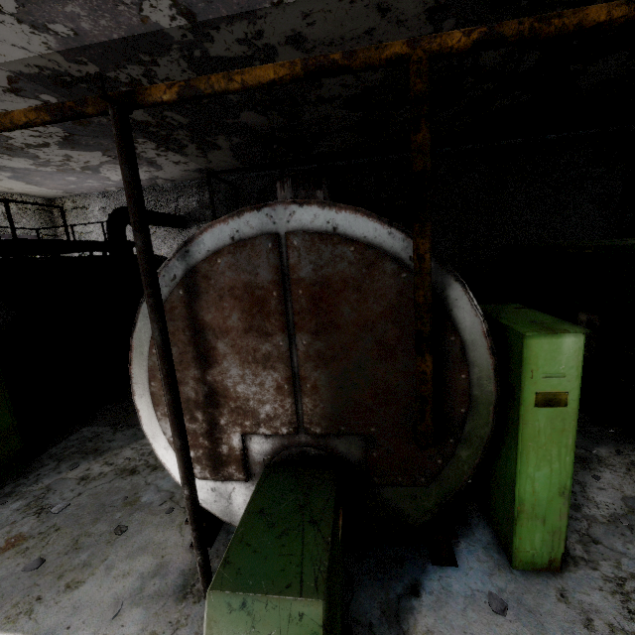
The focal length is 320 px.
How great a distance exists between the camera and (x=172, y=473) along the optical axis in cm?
353

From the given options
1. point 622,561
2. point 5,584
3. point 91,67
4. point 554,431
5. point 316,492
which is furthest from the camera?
point 91,67

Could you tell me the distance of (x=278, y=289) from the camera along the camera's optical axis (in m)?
2.87

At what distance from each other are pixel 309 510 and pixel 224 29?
685cm

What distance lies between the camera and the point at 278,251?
279 cm

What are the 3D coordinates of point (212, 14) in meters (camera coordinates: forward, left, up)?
(4.79, 1.58, 4.58)

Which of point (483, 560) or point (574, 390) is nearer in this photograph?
point (574, 390)

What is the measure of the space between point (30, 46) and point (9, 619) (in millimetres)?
7800

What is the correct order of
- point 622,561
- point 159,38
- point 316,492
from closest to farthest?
point 316,492
point 622,561
point 159,38

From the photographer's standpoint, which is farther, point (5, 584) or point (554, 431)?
point (5, 584)

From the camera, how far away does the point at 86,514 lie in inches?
173

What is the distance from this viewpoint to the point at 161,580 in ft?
11.1

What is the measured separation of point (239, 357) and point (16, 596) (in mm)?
3518

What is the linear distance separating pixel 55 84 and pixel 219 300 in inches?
274

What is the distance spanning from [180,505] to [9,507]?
261 centimetres

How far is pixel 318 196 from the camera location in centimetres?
375

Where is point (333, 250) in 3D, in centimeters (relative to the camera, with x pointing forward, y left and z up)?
(272, -14, 57)

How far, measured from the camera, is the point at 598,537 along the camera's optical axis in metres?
3.46

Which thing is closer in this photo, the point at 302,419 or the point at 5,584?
the point at 302,419

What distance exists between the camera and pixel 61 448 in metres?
6.07

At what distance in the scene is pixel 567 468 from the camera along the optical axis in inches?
114

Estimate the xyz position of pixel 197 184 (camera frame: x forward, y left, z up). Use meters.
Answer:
(14.41, 5.43, 6.06)

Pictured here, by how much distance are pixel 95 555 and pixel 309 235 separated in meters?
4.45
